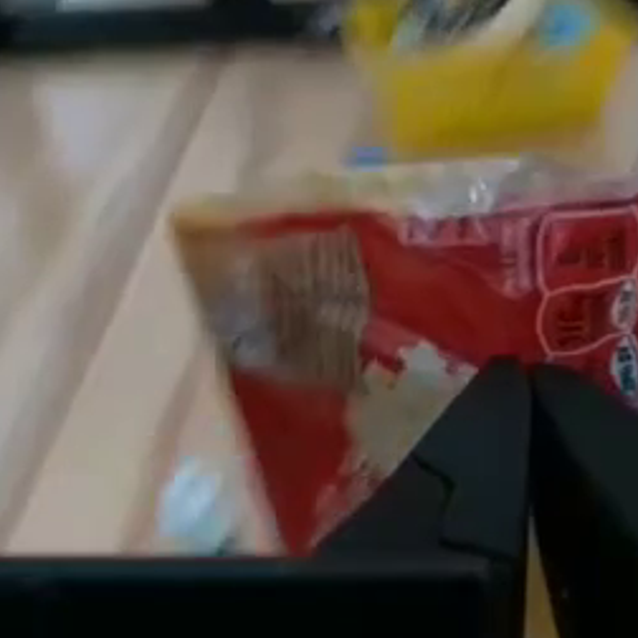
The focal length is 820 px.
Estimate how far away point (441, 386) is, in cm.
11.2
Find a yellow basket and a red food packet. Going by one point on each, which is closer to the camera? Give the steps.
Yellow basket: pixel (469, 100), depth ≈ 46.0 cm
Red food packet: pixel (378, 277), depth ≈ 11.3 cm
Comparison: 11.3 < 46.0
Closer: red food packet
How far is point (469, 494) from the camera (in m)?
0.07
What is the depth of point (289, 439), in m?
0.12
